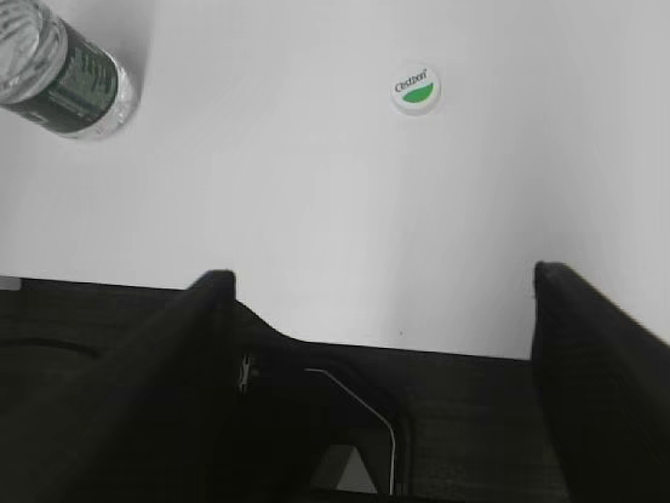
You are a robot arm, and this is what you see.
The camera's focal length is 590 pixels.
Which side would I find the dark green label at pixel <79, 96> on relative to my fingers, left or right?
left
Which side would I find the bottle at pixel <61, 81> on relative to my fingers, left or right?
left
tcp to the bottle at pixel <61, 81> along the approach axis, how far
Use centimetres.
21.2 cm
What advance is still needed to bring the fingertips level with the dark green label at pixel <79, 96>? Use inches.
8.8 in
